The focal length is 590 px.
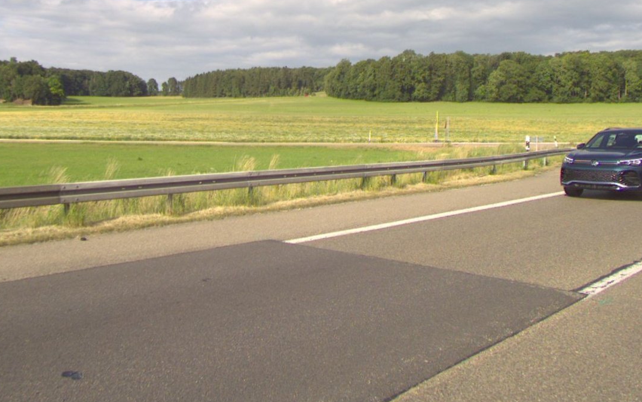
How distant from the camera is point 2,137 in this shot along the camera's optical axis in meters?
72.4

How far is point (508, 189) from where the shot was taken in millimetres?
16480

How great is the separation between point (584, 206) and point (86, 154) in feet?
151

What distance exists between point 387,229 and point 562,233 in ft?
8.37

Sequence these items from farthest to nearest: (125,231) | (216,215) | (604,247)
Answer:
(216,215), (125,231), (604,247)

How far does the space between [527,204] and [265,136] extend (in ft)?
216

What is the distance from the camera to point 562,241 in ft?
28.4

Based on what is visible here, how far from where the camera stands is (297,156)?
51.1 m

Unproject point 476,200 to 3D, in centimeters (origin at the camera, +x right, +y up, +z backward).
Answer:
(341, 4, -1385)

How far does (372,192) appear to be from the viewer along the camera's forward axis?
14.5 metres

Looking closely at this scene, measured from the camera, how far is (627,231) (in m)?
9.67

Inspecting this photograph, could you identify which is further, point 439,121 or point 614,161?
point 439,121

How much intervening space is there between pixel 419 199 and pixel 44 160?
38306 millimetres

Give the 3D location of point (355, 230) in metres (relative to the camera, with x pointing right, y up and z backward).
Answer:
(0.51, -0.43, -9.61)

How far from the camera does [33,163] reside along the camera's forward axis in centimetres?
4035

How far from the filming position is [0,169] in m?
35.8

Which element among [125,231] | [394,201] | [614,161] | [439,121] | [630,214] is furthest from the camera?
[439,121]

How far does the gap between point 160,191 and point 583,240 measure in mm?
6554

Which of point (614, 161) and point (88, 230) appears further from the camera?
point (614, 161)

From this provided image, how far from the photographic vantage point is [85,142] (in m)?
63.8

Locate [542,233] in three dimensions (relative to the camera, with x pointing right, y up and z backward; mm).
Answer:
(3225, -426, -9380)

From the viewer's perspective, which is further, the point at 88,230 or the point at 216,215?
the point at 216,215

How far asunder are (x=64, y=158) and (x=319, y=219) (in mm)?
41586
